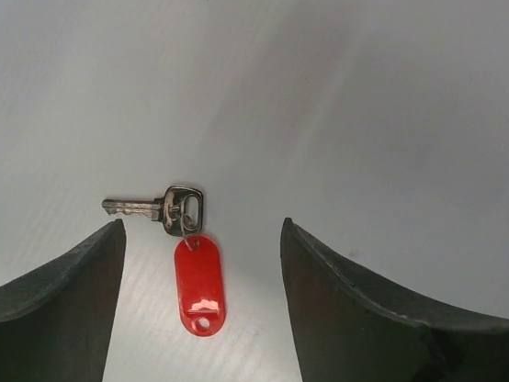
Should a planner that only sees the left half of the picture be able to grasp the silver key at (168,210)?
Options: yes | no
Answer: yes
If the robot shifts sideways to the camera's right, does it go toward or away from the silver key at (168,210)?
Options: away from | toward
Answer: away from
